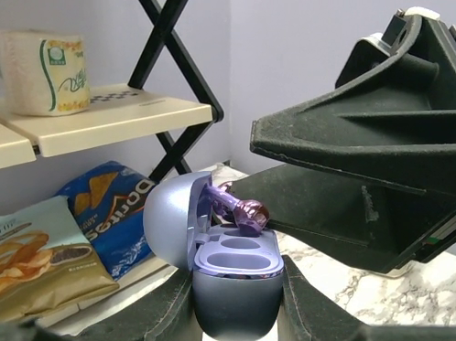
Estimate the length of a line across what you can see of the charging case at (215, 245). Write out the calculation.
Physical size ≈ 5.8 cm
Edge pixels: (173, 178), (269, 330)
Size in the image = √((269 - 173)² + (330 - 178)²) = 180 px
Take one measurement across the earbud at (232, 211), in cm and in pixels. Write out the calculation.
Physical size ≈ 2.2 cm
Edge pixels: (212, 205), (266, 223)
Size in the image = √((266 - 212)² + (223 - 205)²) = 57 px
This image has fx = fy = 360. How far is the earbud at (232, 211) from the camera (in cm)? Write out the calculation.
Distance = focal length × physical size / size in the image = 360 × 2.2 / 57 = 13.9 cm
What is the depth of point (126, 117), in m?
0.448
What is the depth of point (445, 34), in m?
0.156
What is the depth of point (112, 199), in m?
0.589
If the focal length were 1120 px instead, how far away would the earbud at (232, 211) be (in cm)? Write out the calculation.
Distance = focal length × physical size / size in the image = 1120 × 2.2 / 57 = 43.2 cm
